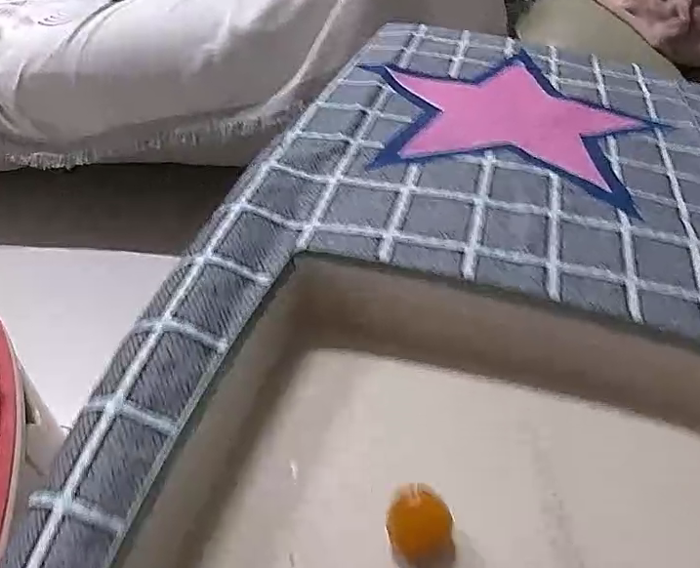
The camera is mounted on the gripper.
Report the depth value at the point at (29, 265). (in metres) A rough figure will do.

About 1.20 metres from the camera.

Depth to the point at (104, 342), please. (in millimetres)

1021 millimetres.

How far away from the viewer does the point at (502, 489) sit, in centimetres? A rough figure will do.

Estimated at 18 centimetres.

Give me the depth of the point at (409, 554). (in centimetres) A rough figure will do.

That's 17 centimetres.

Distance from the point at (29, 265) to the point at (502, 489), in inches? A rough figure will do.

Somewhere around 50 inches.

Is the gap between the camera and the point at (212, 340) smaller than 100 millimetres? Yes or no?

no

